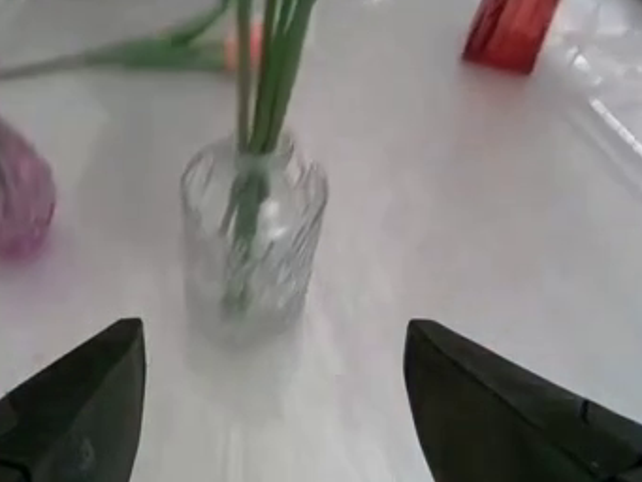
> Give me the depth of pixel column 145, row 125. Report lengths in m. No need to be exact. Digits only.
0.40
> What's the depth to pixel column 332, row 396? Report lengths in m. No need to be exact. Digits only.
0.30
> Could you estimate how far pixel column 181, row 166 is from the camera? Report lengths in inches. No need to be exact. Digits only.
15
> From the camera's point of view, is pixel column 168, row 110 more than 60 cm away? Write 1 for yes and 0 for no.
0
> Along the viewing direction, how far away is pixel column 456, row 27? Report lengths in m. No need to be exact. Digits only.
0.52
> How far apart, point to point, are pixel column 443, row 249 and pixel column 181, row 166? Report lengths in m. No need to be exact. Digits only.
0.17
